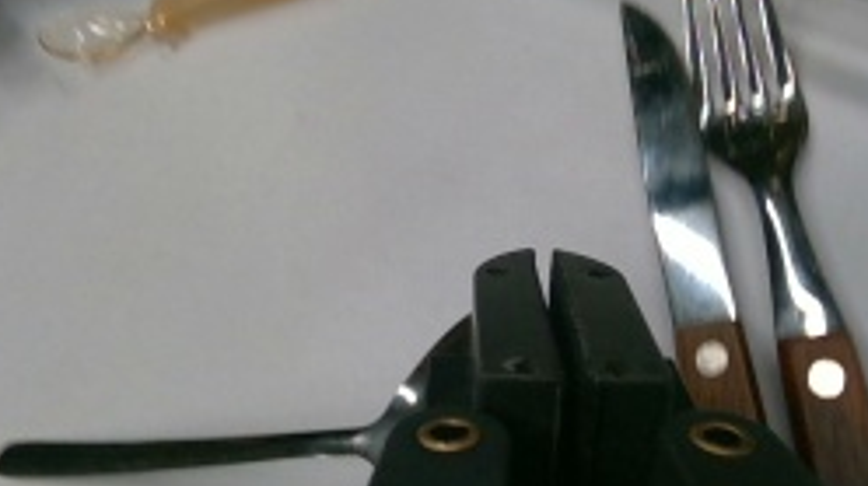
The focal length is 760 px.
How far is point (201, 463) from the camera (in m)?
0.18
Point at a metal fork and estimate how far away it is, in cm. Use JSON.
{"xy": [750, 120], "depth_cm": 17.7}
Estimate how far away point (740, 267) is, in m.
0.16
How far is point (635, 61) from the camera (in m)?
0.20
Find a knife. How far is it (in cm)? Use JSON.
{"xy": [715, 368], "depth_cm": 14.1}
